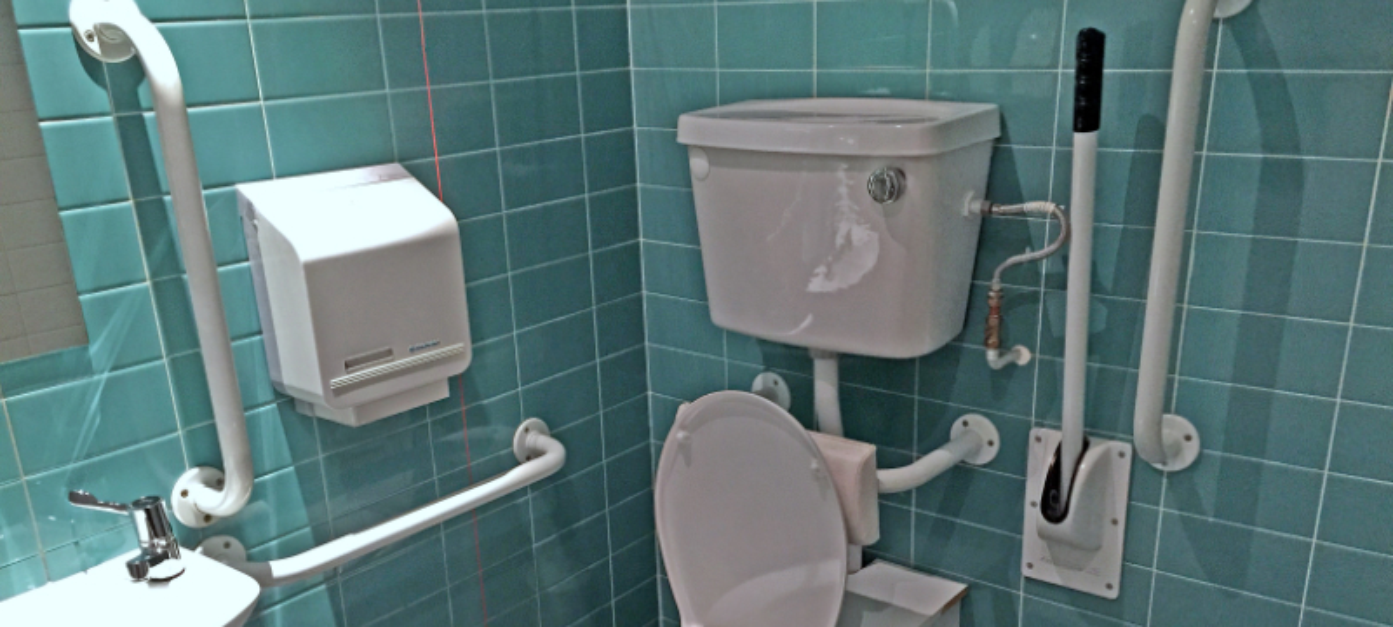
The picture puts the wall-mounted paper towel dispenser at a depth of 1.93 m.
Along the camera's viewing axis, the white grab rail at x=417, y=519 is 2.12 m out.
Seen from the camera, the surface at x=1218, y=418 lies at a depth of 2.02 m.
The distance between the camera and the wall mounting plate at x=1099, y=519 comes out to 2.13 m.
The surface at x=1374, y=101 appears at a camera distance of 1.83 m.
